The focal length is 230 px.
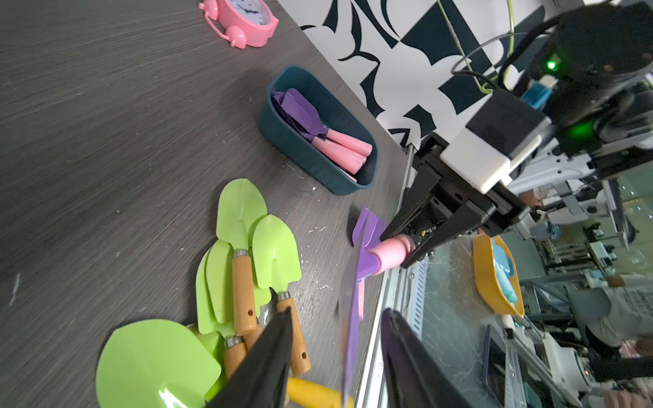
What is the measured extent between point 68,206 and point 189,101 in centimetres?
18.5

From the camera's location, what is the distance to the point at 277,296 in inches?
11.59

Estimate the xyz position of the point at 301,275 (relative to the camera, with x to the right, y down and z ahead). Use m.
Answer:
(-0.046, 0.111, 0.339)

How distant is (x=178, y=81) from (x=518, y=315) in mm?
970

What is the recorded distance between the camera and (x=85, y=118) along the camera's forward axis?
24.6 centimetres

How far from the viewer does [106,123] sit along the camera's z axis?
25.5 centimetres

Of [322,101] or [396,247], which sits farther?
[322,101]

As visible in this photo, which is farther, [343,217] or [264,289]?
[343,217]

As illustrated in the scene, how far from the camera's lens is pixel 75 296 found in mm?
195

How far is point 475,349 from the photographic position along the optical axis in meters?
0.56

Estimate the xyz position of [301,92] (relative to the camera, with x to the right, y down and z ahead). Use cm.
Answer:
(-6.3, -19.9, 46.7)

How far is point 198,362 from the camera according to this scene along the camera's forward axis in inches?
8.43

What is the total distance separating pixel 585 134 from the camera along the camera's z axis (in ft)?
0.68

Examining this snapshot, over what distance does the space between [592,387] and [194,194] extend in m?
1.24

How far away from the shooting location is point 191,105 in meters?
0.33

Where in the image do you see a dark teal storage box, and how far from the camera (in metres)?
(283,141), 0.377 metres

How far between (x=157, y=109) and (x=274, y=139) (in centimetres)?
15.8

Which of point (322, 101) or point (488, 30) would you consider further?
point (488, 30)
